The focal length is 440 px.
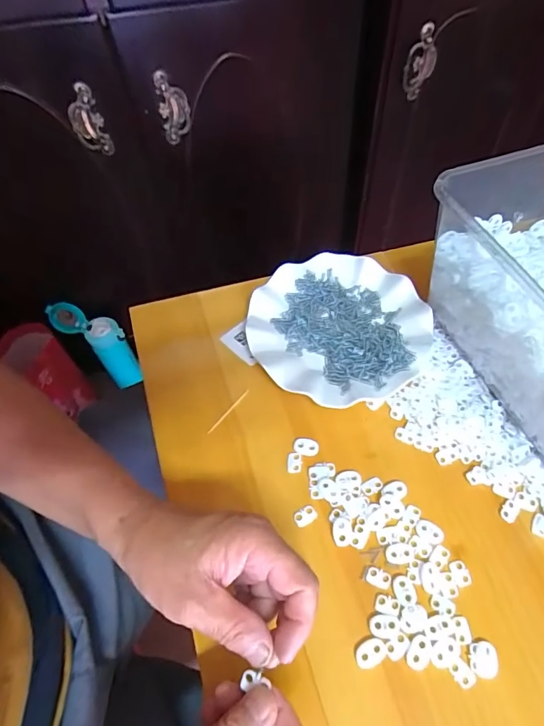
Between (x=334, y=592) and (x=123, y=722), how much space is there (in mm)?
274

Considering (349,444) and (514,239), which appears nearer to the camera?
(349,444)

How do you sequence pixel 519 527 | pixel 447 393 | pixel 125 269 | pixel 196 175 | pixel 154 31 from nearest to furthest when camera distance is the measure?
pixel 519 527 → pixel 447 393 → pixel 154 31 → pixel 196 175 → pixel 125 269

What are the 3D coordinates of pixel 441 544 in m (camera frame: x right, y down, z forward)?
(0.138, 0.148, 0.330)

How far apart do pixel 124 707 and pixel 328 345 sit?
0.413m

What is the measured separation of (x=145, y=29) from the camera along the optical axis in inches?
22.55

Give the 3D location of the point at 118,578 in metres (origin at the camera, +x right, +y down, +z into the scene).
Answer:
(-0.150, 0.215, 0.424)

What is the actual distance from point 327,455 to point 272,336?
0.134 m

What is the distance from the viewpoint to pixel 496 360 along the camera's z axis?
0.379 metres

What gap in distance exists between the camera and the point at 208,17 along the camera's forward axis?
578 mm

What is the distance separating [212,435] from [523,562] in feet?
0.935

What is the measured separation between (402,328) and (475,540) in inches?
8.49

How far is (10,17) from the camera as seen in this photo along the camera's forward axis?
21.38 inches

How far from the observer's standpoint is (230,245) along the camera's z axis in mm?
817

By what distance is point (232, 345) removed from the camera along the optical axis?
18.12 inches

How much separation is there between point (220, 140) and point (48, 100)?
0.216 m

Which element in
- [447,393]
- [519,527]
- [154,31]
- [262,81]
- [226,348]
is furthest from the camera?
[262,81]

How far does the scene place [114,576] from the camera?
16.67 inches

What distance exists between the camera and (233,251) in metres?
0.826

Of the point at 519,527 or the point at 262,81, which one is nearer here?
the point at 519,527

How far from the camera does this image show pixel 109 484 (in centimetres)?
29.2

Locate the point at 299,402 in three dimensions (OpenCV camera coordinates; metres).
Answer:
(0.027, 0.040, 0.413)

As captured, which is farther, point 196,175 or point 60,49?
point 196,175
